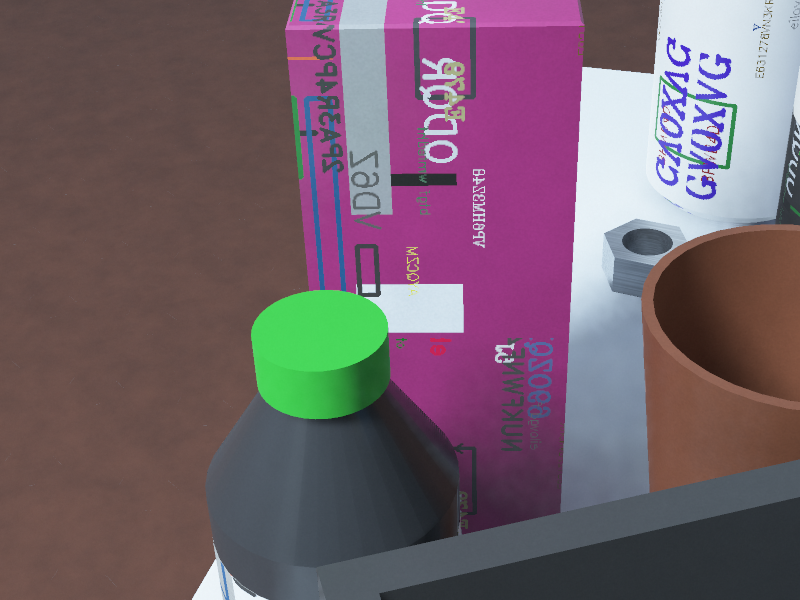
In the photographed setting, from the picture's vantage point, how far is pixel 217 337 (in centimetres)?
176.4

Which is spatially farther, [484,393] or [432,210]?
[484,393]

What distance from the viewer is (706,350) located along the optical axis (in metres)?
0.370

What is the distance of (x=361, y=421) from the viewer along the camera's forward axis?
11.12 inches

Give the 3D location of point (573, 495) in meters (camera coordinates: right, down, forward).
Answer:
(0.059, 0.066, 0.436)

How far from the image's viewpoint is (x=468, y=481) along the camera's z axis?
1.236ft

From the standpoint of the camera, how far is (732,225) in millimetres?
571

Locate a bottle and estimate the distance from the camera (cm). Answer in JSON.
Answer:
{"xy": [324, 454], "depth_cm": 28.1}

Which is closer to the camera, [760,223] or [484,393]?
[484,393]

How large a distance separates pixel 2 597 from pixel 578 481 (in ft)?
3.610

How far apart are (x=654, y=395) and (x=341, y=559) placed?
0.097 m

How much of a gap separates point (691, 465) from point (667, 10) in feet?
0.896

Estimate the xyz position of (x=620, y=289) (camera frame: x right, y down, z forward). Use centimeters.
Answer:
(9.0, -0.4, 53.0)

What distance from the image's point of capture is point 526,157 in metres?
0.314

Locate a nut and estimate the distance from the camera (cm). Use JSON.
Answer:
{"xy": [636, 253], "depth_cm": 54.7}

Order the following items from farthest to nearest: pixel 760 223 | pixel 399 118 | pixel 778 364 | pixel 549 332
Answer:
pixel 760 223 > pixel 778 364 > pixel 549 332 > pixel 399 118

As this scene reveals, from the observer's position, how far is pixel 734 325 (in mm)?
369

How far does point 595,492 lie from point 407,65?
0.192 m

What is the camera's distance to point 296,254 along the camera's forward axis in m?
1.927
